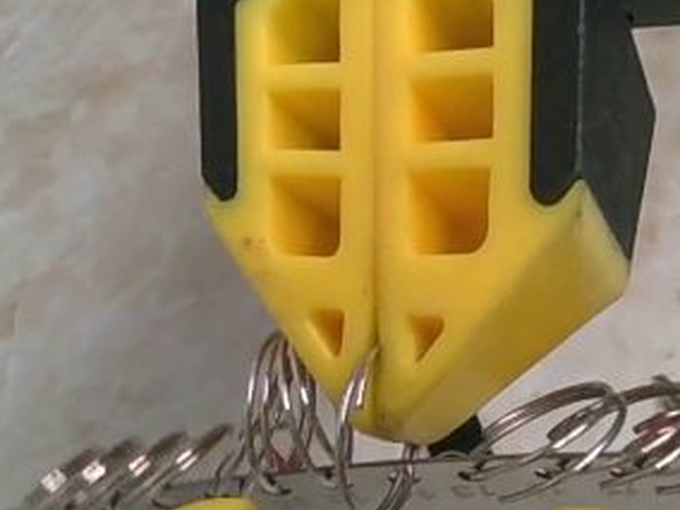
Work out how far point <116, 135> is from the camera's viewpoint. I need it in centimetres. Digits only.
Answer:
52.1
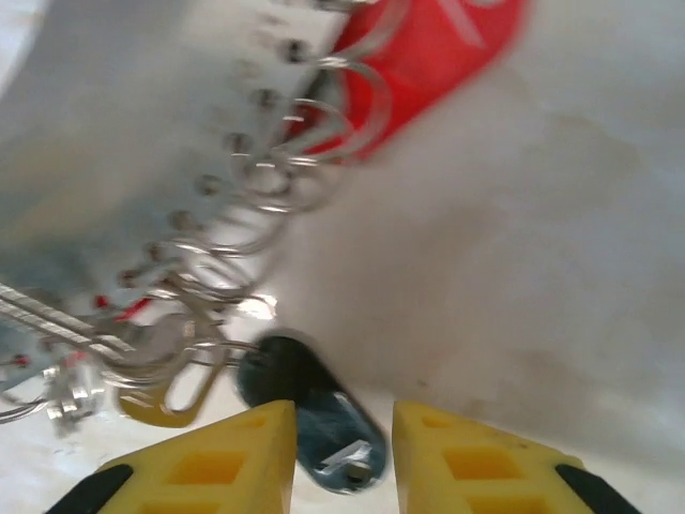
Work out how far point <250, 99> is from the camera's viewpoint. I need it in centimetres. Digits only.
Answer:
8.5
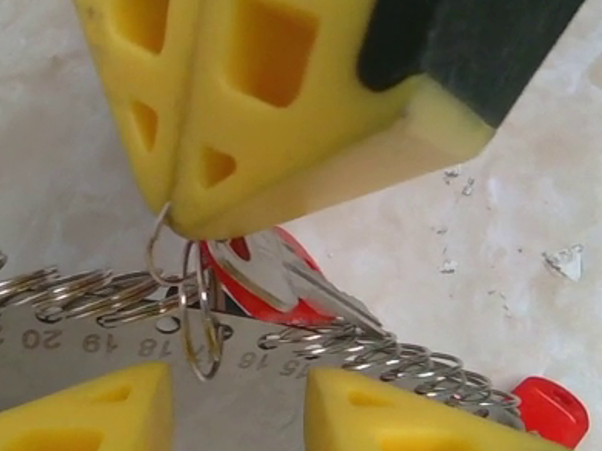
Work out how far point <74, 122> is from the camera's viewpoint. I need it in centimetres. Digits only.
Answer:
29.3
